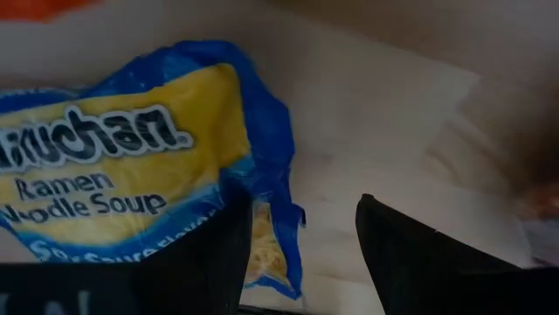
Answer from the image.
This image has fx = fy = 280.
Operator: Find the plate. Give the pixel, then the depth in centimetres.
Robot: can't see any plate
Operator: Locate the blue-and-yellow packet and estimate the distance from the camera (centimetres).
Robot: <261, 189>, 10.1 centimeters
